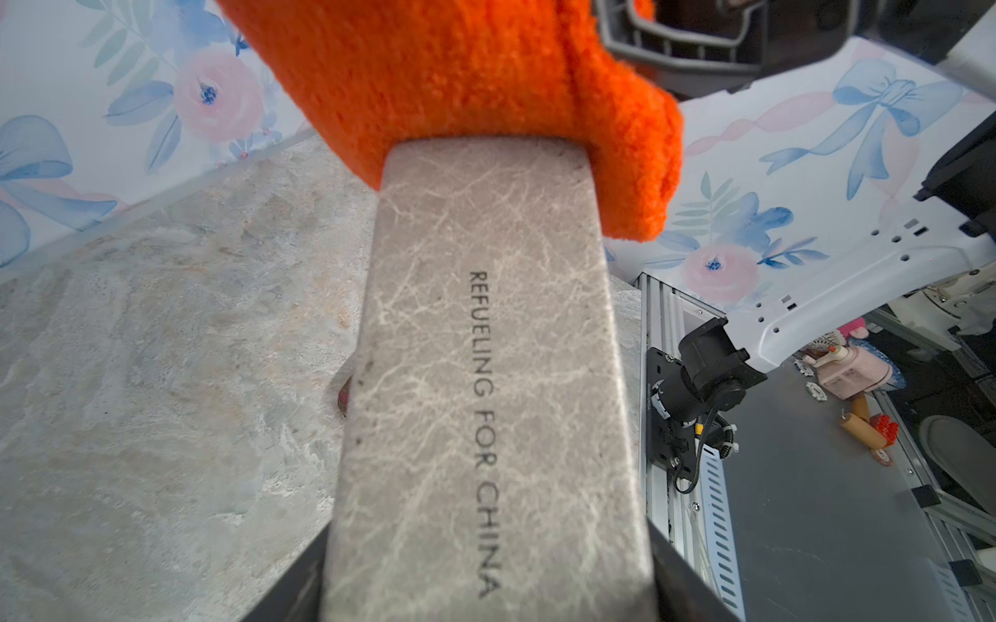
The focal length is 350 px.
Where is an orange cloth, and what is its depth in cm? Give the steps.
Pixel: (475, 81)
Edges: (252, 47), (682, 135)
Span in pixels = sqrt((682 - 252)**2 + (135 - 47)**2) = 439 px
Real span ~ 12.1 cm
Distance from the camera = focal length * real span / span in pixels = 350 * 12.1 / 439 = 9.6 cm
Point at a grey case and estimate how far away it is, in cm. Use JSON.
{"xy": [485, 376], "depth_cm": 8.6}
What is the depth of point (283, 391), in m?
0.371
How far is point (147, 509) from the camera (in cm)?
28.2
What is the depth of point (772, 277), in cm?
67.0
